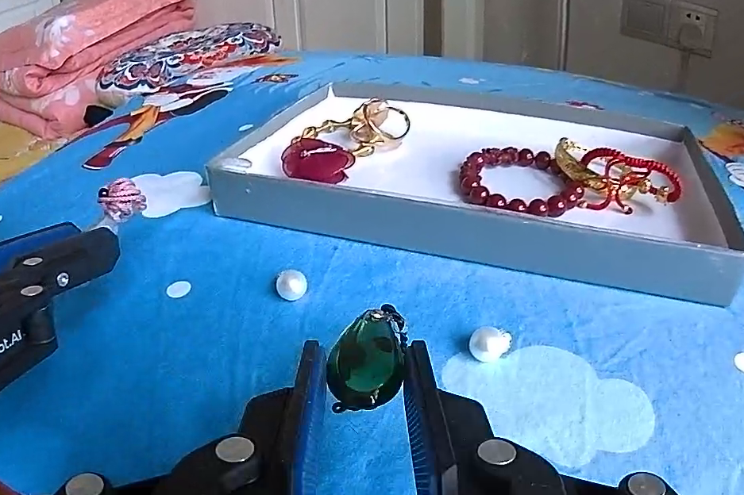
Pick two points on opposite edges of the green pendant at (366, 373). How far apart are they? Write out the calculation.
Physical size ≈ 2.5 cm
Endpoints: (364, 313), (368, 409)
Size in pixels = √((368 - 364)² + (409 - 313)²) = 96 px
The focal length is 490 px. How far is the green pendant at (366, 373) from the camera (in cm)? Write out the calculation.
Distance from the camera = focal length × physical size / size in pixels = 490 × 2.5 / 96 = 12.8 cm
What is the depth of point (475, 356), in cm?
17.9
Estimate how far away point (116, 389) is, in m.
0.175
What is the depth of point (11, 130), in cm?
107.5
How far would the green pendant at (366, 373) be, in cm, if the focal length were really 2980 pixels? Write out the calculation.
Distance from the camera = focal length × physical size / size in pixels = 2980 × 2.5 / 96 = 77.6 cm
